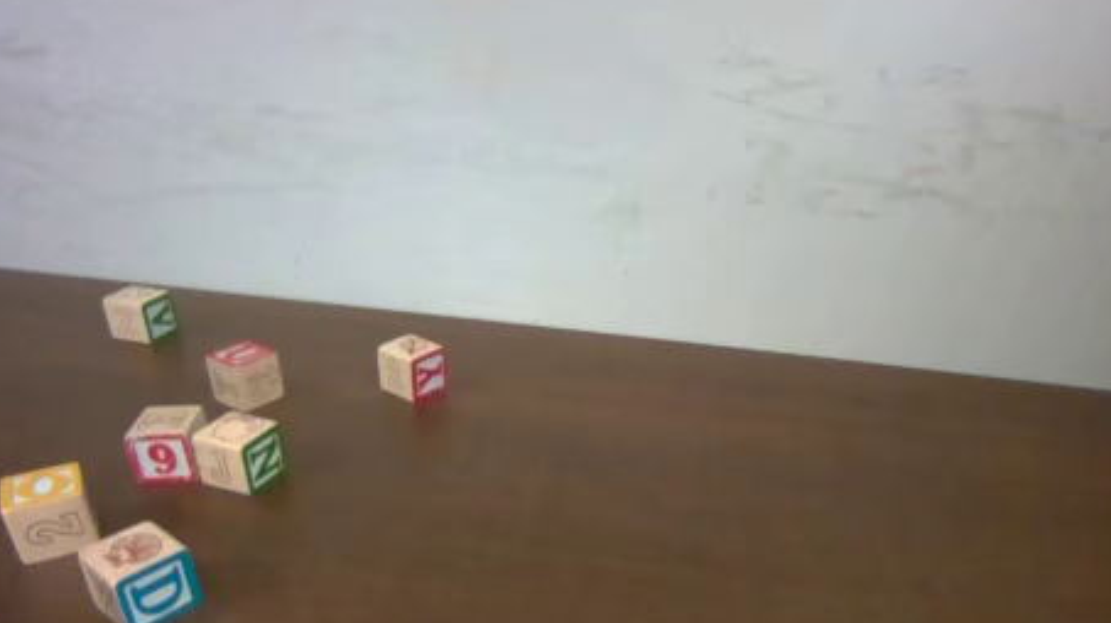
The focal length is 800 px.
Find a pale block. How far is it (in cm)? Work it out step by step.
Position in the image: (47, 513)
Edges: (34, 470), (60, 555)
Size in pixels = √((60 - 34)² + (555 - 470)²) = 89 px
Physical size ≈ 4.1 cm
Depth = focal length × physical size / size in pixels = 800 × 4.1 / 89 = 36.9 cm
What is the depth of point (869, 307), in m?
0.604
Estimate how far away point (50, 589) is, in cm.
34.2
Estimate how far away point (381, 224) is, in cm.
61.4
